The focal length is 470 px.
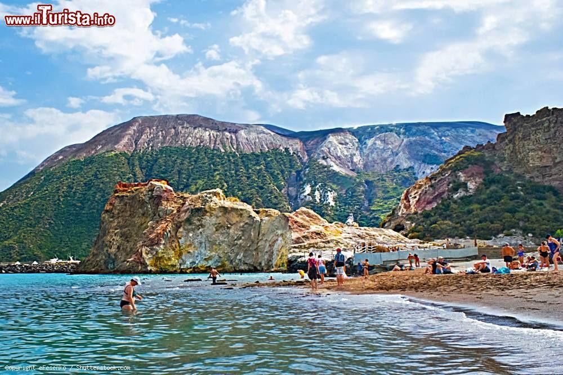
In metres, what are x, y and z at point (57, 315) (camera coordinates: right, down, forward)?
(-9.45, 5.38, 19.88)

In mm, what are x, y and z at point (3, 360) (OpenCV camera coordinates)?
(-6182, 3839, 10477)

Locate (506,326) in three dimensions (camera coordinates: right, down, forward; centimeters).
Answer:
(560, 344, 1169)

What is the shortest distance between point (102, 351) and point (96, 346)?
3.06 ft

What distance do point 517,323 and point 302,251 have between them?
2612 inches

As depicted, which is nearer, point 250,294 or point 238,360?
point 238,360

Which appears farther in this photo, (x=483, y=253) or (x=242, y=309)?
(x=483, y=253)

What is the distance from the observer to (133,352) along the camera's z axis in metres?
10.8

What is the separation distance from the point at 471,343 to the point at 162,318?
443 inches

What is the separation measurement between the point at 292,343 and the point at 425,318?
17.3ft

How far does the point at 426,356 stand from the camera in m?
9.34

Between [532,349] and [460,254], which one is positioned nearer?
[532,349]

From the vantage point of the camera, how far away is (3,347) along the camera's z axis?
12.1 m

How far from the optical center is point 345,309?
1830cm

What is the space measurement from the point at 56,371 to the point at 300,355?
16.0ft

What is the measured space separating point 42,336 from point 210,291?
18.9m

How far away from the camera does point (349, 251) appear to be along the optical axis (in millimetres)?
68062

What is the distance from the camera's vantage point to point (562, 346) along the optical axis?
345 inches

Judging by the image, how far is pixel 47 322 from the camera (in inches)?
676

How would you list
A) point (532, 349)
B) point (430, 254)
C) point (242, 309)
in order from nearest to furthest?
point (532, 349), point (242, 309), point (430, 254)

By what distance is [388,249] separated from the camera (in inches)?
2223

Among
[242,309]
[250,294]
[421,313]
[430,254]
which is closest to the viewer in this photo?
[421,313]

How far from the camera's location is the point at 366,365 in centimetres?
884
